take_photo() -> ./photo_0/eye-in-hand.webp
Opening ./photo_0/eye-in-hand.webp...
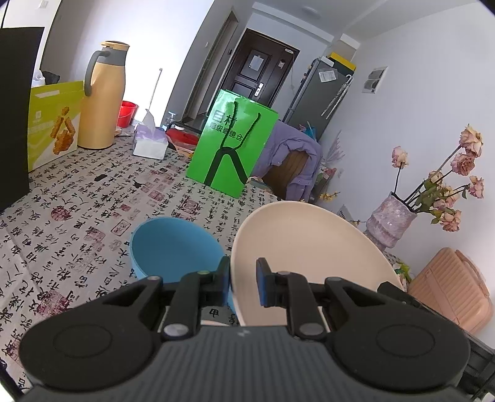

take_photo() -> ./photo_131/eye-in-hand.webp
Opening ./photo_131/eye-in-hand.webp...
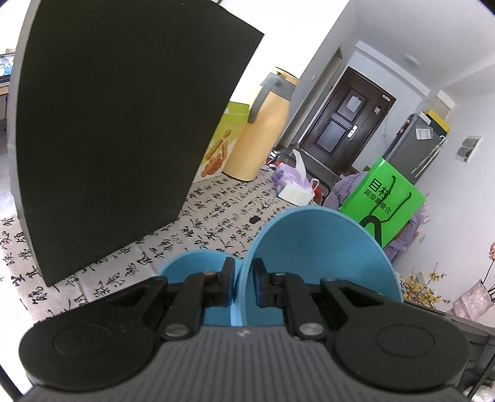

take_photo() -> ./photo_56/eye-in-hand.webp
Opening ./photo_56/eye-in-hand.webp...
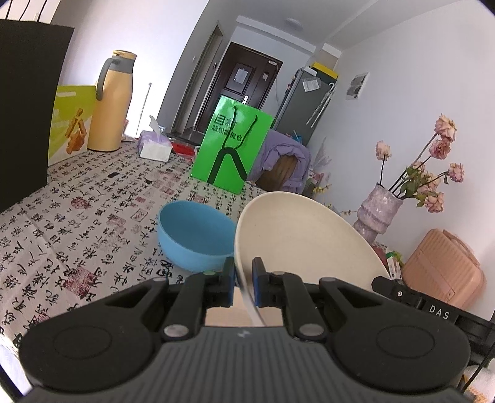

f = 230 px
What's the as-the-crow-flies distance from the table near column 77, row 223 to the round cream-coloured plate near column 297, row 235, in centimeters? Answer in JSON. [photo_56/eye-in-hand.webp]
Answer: {"estimate_cm": 38}
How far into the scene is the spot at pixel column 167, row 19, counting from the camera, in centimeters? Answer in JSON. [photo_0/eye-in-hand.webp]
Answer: {"estimate_cm": 209}
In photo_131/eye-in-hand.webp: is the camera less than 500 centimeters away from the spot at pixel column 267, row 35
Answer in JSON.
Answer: {"estimate": true}
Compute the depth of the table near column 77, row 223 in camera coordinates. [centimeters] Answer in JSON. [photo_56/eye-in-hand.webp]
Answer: {"estimate_cm": 35}
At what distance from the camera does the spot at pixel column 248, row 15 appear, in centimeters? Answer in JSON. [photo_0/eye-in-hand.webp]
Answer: {"estimate_cm": 356}
